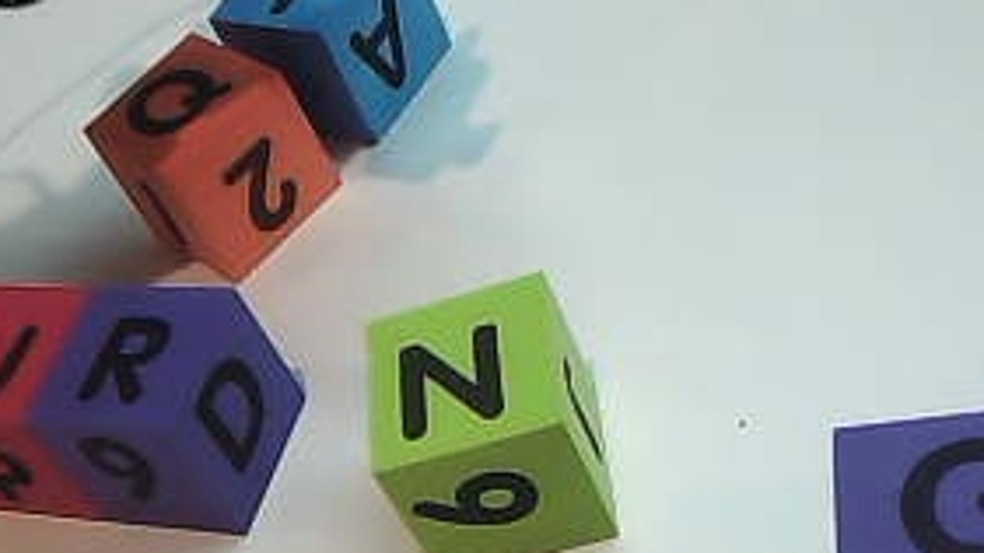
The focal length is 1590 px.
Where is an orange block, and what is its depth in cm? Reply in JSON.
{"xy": [208, 141], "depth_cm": 49.5}
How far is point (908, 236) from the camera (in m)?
0.44
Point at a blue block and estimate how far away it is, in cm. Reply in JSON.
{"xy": [341, 15], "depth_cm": 51.0}
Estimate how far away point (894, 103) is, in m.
0.47
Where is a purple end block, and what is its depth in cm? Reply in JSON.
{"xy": [971, 551], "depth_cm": 31.7}
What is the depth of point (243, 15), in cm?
52.6
